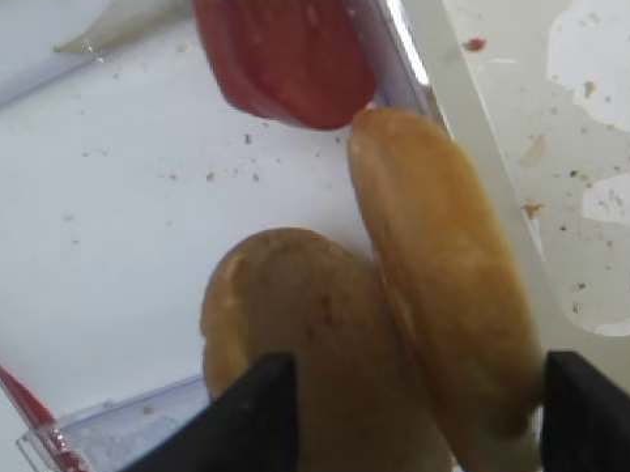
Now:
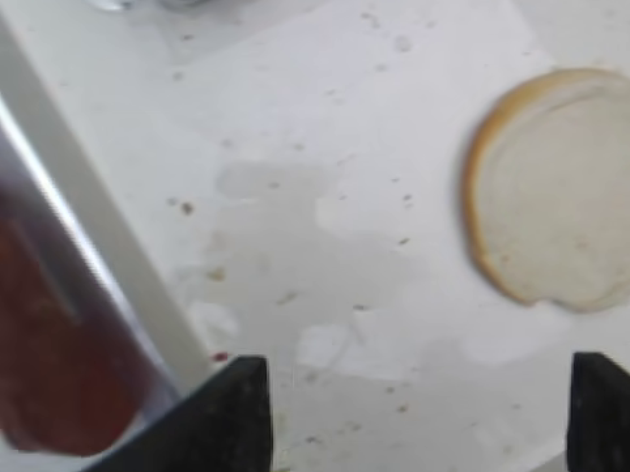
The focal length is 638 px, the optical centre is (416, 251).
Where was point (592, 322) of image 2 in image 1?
out of view
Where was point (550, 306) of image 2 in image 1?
out of view
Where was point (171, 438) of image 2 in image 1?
on the gripper
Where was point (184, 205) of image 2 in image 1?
out of view
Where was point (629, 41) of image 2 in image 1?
out of view
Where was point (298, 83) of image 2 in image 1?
out of view
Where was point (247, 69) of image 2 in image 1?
out of view
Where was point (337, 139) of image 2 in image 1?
out of view
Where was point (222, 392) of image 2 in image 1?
on the gripper
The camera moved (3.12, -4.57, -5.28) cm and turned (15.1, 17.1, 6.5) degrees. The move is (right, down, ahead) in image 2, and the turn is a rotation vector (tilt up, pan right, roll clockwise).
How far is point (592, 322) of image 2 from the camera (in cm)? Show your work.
Same point in image 1: out of view, so can't triangulate
Depth ≈ 25.8 cm
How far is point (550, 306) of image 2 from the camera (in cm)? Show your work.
Same point in image 1: out of view, so can't triangulate
Depth ≈ 25.4 cm
